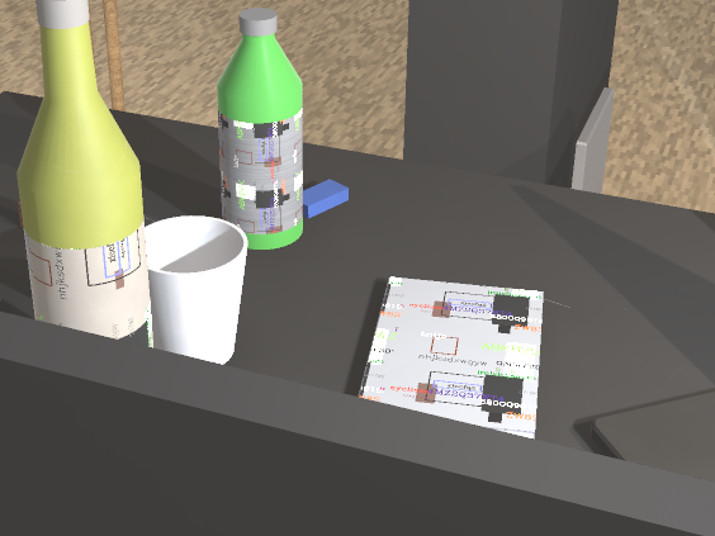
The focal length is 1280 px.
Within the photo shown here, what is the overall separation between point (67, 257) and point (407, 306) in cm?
30.3

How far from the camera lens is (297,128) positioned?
1042 mm

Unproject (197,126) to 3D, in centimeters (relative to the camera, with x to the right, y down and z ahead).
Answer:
(-16.2, -14.4, 128.8)

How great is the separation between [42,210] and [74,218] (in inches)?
0.80

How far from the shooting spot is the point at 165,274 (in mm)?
870

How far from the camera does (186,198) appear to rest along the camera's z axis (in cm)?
115.6

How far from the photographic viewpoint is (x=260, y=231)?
3.509 feet

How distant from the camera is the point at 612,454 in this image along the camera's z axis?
0.845 m

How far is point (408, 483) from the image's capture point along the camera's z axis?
32.2 cm

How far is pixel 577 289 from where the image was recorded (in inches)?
40.71

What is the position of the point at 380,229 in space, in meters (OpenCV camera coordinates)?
(0.020, -0.033, 1.112)

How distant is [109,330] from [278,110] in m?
0.278

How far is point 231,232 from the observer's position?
930 millimetres

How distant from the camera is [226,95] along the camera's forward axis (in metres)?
1.017

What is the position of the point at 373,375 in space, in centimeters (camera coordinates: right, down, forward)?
(1.1, 7.6, 91.3)

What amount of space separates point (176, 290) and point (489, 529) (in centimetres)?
58.2

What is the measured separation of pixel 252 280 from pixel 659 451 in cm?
35.8
